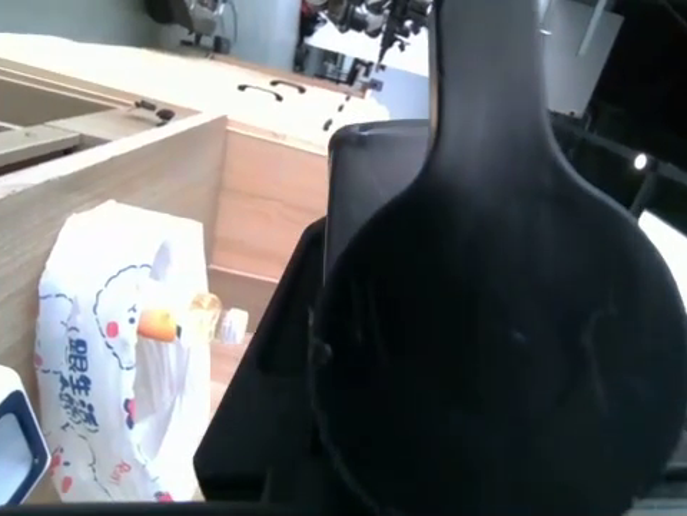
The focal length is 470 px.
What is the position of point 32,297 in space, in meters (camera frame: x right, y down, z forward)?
(-0.272, 0.034, 0.422)

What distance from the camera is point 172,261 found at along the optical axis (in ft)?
1.90

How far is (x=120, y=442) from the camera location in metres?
0.46

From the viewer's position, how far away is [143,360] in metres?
0.61

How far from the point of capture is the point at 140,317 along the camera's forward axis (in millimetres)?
495

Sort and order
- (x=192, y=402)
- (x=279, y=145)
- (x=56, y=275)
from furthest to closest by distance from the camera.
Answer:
(x=279, y=145) → (x=192, y=402) → (x=56, y=275)

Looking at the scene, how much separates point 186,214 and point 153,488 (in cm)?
43.0

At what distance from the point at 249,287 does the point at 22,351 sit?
23.02 inches

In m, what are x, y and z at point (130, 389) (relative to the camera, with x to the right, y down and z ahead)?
(-0.195, 0.121, 0.441)

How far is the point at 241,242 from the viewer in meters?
0.99

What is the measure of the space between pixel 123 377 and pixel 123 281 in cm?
8.8

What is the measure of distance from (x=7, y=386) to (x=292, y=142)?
2.253ft

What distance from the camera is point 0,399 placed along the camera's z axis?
31.6cm

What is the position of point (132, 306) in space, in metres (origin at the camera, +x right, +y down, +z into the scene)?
(-0.187, 0.042, 0.425)

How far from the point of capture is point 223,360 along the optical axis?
0.92 meters

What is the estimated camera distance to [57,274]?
1.377 ft

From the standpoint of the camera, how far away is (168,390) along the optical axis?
0.61m

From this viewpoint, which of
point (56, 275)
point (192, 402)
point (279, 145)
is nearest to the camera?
point (56, 275)

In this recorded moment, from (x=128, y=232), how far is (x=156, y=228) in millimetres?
25

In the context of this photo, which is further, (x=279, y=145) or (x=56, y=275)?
(x=279, y=145)

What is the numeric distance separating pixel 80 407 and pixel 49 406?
40 millimetres

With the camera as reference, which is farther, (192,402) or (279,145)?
(279,145)
